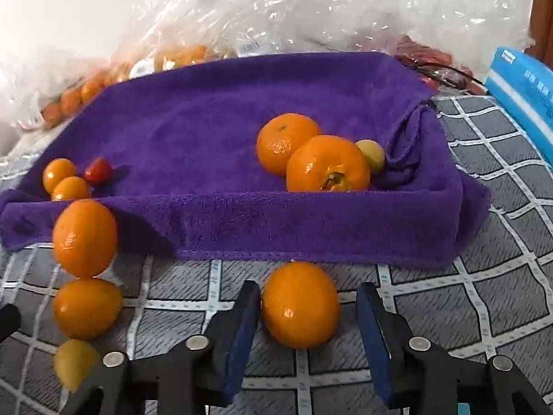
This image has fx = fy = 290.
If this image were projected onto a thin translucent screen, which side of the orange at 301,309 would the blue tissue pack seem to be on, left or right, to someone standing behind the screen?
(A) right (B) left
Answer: (B)
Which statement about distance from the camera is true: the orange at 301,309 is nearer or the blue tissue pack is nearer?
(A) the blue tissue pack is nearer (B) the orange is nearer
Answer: (B)
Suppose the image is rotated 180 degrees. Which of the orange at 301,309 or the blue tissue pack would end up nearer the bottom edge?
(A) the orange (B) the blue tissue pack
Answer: (B)
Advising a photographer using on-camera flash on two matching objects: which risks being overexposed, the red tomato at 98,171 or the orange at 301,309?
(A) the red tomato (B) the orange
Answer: (B)
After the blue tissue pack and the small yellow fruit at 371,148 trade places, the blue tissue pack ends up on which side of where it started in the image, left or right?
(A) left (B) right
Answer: (A)
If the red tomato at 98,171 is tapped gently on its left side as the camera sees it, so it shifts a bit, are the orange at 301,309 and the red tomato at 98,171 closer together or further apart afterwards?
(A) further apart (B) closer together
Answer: (B)
